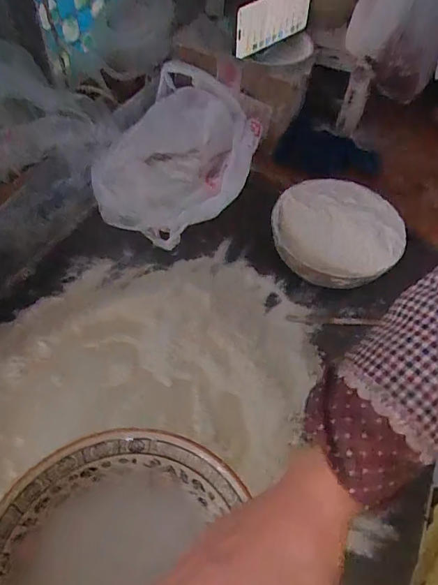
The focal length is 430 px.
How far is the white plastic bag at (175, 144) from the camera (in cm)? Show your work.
Endpoints: (229, 86), (126, 229)
Physical size ≈ 26.9 cm
Apparent size = √((229 - 126)² + (229 - 86)²) = 176 px
Distance from the camera = focal length × physical size / apparent size = 430 × 26.9 / 176 = 65.7 cm
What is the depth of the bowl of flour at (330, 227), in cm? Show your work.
Endpoints: (271, 231), (406, 231)
Physical size ≈ 19.7 cm
Apparent size = 406 - 271 = 135 px
Distance from the camera = focal length × physical size / apparent size = 430 × 19.7 / 135 = 62.7 cm
